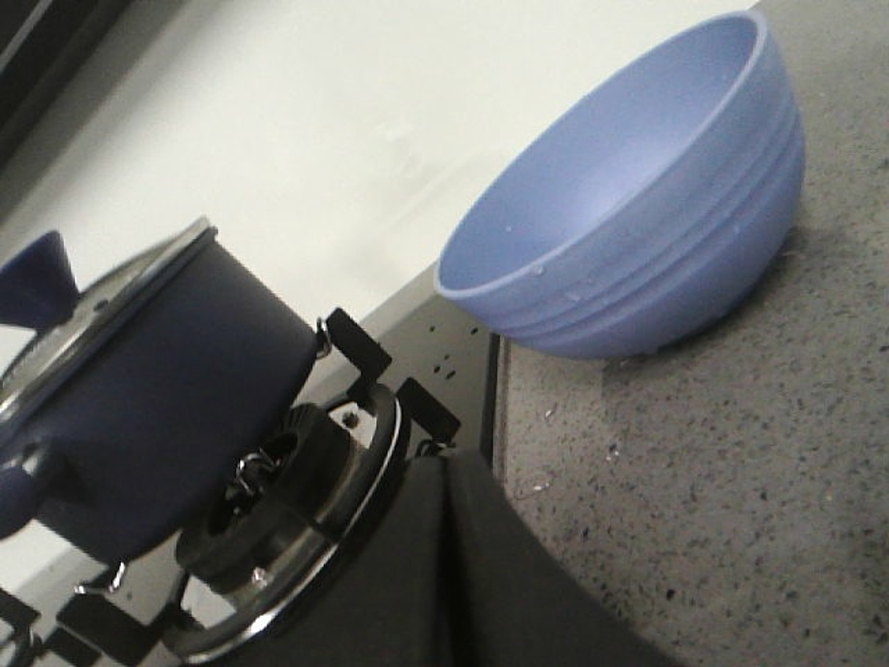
To find the blue knob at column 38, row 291 in the image after spotting the burner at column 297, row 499, should I look left or right?

Left.

To stack the burner on top of the blue knob, which way across the picture must the burner be moved, right or left?

Left.

